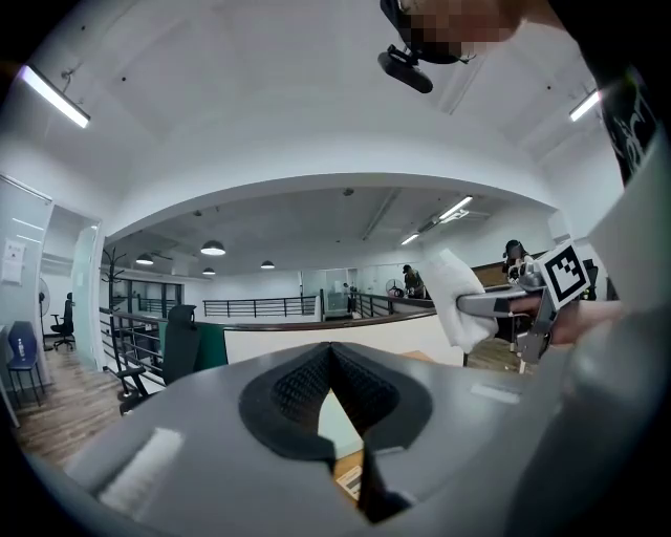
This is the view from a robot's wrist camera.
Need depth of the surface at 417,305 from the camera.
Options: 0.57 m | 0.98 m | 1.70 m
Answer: 1.70 m
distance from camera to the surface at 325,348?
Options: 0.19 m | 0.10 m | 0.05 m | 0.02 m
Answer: 0.10 m
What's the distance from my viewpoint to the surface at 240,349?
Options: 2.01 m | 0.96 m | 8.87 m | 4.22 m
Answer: 0.96 m
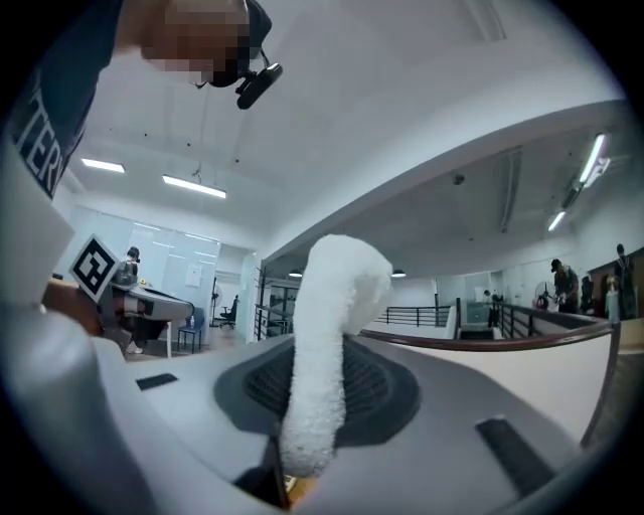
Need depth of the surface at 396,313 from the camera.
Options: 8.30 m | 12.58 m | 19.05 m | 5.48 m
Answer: 5.48 m
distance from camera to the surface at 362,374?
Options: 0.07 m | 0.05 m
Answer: 0.07 m
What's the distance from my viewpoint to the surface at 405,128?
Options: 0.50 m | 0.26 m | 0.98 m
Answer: 0.98 m
